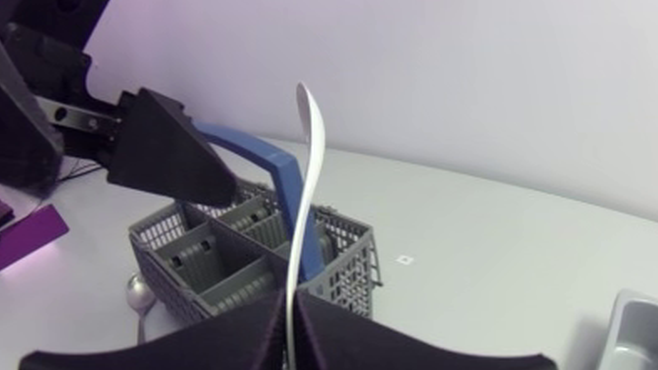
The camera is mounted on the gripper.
Question: Say the depth of pixel (230, 159). I need it in millimeters. A rough figure will do.
Answer: 880 millimetres

Question: How far is pixel (114, 116) from me, looking through this camera in millimeters? A rough figure will do.
Answer: 165 millimetres

Question: Quick one: depth of pixel (550, 176) in millimeters? A rough figure will do.
Answer: 558 millimetres

Question: Is pixel (323, 282) less than 200 millimetres out from the lens?
Answer: no

Question: I'd like to know how much farther pixel (528, 151) is than pixel (469, 342) from where the camera is. I need it in millimeters. A rough figure will do.
Answer: 243 millimetres

